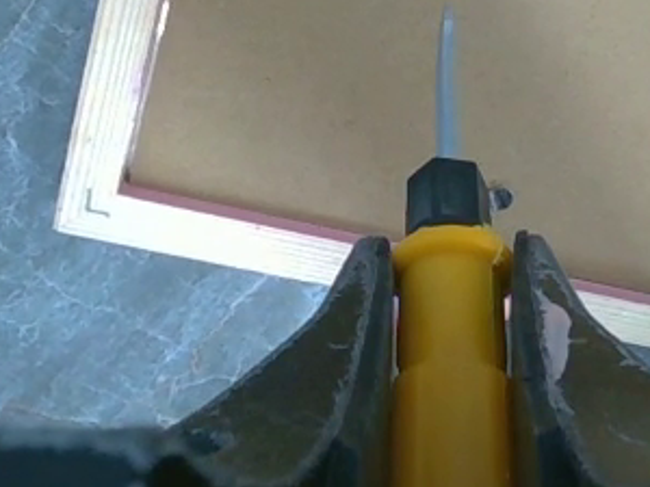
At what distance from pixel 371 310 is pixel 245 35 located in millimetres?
186

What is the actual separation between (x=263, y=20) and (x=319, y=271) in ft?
0.265

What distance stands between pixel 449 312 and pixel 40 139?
204mm

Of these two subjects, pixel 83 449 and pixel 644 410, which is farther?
pixel 644 410

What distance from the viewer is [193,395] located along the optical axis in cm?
33.1

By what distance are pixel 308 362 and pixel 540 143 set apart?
215mm

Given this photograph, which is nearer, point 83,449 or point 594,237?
point 83,449

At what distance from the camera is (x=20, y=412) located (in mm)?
330

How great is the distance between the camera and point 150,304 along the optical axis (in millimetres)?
318

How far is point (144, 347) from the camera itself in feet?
1.062

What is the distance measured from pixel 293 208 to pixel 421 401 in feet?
0.637

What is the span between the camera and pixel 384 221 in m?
0.308

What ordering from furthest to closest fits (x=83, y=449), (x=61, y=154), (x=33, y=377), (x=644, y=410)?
(x=33, y=377) → (x=61, y=154) → (x=644, y=410) → (x=83, y=449)

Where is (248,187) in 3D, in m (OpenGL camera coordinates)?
(-0.023, 0.018, -0.298)

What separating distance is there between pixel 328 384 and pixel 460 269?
1.71 inches

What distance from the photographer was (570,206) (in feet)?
0.996

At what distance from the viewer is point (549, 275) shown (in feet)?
0.395

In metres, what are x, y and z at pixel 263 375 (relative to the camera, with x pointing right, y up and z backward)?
(-0.006, -0.013, -0.095)

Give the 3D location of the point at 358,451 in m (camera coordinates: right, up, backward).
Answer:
(0.003, -0.017, -0.078)

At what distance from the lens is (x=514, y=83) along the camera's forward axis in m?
0.287

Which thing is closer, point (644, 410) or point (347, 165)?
point (644, 410)

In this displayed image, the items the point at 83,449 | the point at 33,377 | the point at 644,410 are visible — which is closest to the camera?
the point at 83,449

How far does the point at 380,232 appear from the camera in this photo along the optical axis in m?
0.310
